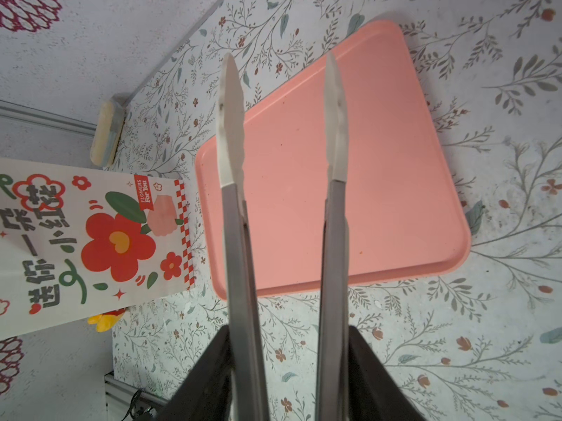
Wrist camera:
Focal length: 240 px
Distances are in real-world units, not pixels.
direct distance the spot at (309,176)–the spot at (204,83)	0.304 m.
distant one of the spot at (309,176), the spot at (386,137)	The spot at (309,176).
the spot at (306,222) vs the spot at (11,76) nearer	The spot at (306,222).
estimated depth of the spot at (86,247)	0.343 m.
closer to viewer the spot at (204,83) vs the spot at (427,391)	The spot at (427,391).
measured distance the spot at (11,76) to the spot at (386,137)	0.862 m.
